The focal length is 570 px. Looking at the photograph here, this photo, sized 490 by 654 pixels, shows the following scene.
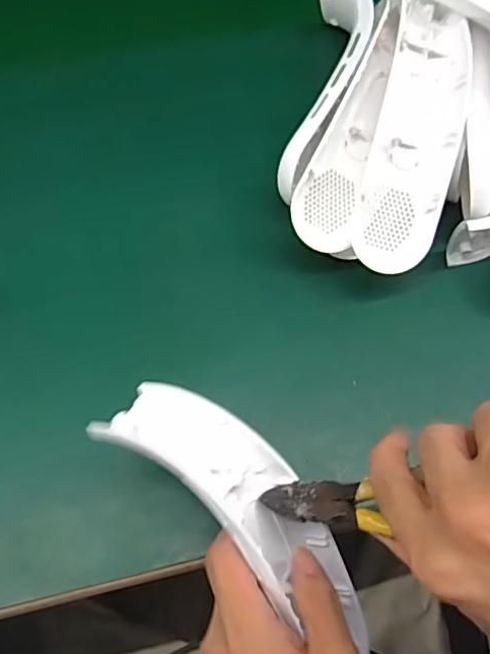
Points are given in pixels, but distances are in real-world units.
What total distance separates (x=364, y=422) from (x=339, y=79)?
0.750 feet

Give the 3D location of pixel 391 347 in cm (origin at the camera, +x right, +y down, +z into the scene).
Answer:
(9.3, 1.5, 36.0)

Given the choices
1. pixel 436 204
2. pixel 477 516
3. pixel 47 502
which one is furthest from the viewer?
pixel 436 204

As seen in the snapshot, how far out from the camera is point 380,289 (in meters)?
0.379

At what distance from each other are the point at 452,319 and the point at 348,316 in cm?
6.6

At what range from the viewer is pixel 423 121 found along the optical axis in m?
0.370

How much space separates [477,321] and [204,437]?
0.202m

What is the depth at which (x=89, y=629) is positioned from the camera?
527 mm

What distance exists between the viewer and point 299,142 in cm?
38.6

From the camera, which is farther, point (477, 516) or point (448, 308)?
point (448, 308)

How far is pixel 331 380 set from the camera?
1.170ft

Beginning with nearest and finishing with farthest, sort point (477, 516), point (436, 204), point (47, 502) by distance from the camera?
1. point (477, 516)
2. point (47, 502)
3. point (436, 204)

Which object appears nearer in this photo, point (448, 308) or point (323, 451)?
point (323, 451)

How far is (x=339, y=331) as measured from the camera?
0.370 meters

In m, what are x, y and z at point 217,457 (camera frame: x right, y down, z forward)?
(-0.013, 0.064, 0.269)

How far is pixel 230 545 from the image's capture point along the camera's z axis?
0.827ft

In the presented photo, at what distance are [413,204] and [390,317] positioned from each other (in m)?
0.072

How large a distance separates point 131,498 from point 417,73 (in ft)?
1.030

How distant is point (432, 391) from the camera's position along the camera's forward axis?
0.345m

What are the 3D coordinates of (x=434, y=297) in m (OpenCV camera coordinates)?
(0.124, -0.018, 0.375)

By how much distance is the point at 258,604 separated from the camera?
0.241 m

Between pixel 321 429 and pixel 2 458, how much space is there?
0.192 meters

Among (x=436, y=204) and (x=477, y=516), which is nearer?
(x=477, y=516)
